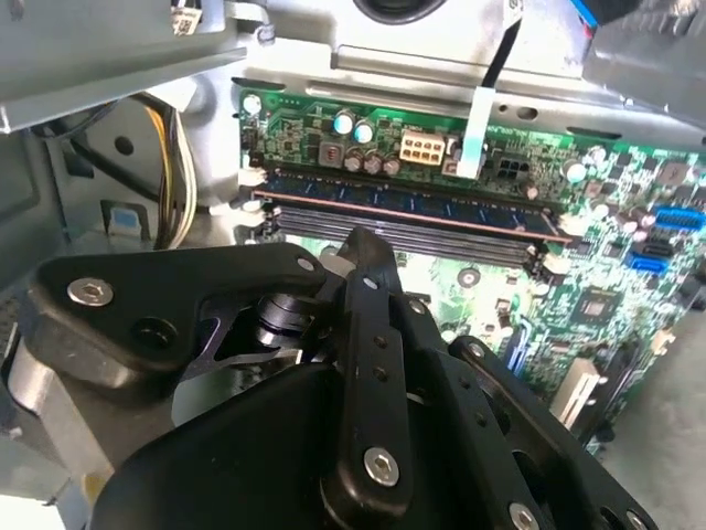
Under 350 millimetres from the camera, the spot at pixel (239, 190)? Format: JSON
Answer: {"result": true}
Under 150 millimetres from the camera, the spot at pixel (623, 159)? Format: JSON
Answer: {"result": false}
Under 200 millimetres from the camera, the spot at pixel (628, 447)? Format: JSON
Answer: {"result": false}
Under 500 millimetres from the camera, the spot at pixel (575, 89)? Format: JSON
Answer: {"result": true}
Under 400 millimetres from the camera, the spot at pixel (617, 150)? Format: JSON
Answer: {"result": true}
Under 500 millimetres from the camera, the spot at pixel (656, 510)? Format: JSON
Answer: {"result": true}
